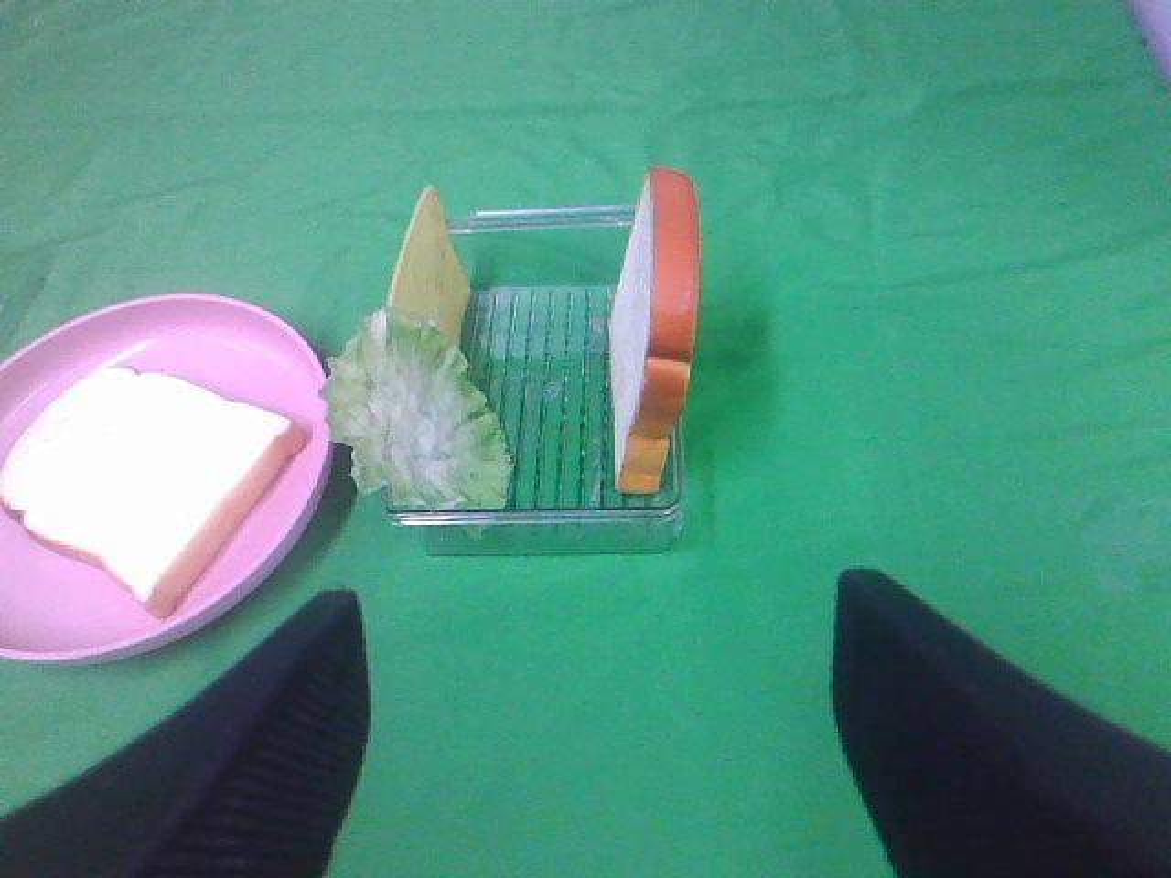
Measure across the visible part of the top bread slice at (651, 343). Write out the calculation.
True size ≈ 14.8 cm
Opposite edges: (639, 493), (666, 169)
Size in pixels = √((666 - 639)² + (493 - 169)²) = 325 px
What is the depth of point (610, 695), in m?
0.387
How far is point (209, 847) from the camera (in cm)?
7.2
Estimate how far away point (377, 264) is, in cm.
55.4
